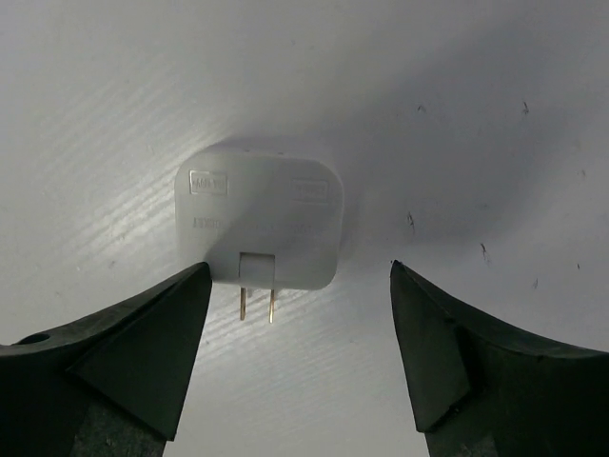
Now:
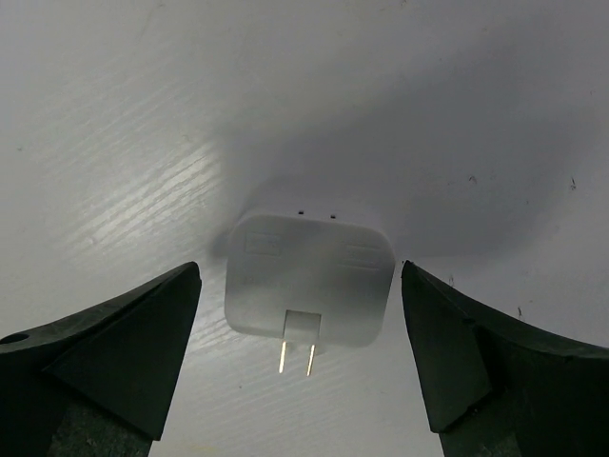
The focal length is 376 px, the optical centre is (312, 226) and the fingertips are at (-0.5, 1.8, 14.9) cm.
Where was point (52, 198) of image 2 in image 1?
out of view
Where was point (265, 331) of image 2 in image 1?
[220, 277]
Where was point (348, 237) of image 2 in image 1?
[294, 171]
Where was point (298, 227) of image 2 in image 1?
[242, 164]
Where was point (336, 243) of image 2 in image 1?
[282, 178]
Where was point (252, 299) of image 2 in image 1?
[204, 243]
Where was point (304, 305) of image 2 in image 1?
[256, 246]
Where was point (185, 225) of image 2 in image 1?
[132, 171]
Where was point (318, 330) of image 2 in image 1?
[273, 273]
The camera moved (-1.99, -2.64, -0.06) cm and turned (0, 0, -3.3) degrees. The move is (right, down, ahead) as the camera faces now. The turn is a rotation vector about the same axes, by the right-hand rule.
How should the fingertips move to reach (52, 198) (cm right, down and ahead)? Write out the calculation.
In image 1: out of view, so can't triangulate
Depth ≈ 15.4 cm
Right of the camera ≈ -10.8 cm
Down from the camera ≈ -1.2 cm
From the fingertips = (right, down, depth) − fingertips = (-10.8, -1.2, 15.4) − (-0.5, 1.8, 14.9) = (-10.3, -3.0, 0.5) cm
Between the fingers? no
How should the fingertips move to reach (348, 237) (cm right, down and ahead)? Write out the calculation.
In image 1: (294, 171)
Lens distortion: small
With the camera's turn undone = (294, 171) rotated by (0, 0, 3.3) degrees = (297, 170)
Shift in y = 170 − 237 = -67 px
Pixels from centre = 170 − 226 = -56 px
Depth = (focal length × move down − pixels from centre × move ahead) / shift = (376 × (-2.64) − (-56) × (-0.06)) / (-67) = (-992.64 − 3.36) / (-67) = -996 / (-67) = 14.9 cm
Right of the camera = (x − centre x) × depth / focal length = (348 − 312) × 14.9 / 376 = 1.4 cm
Down from the camera = (y − centre y) × depth / focal length = (237 − 226) × 14.9 / 376 = 0.4 cm
From the fingertips = (right, down, depth) − fingertips = (1.4, 0.4, 14.9) − (-0.5, 1.8, 14.9) = (1.9, -1.4, 0.0) cm
Between the fingers? maybe
